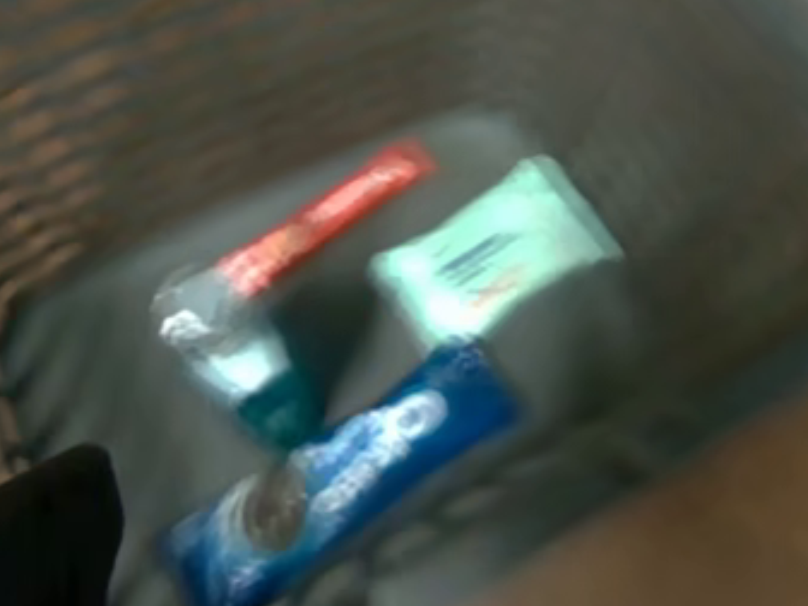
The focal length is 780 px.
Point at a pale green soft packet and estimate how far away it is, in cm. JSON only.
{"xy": [523, 236], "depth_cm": 50.8}
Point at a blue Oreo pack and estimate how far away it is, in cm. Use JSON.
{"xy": [294, 511], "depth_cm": 41.5}
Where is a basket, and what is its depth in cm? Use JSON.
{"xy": [49, 80], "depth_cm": 34.9}
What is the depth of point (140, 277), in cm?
48.7
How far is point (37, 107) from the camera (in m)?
0.36
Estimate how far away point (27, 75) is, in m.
0.34
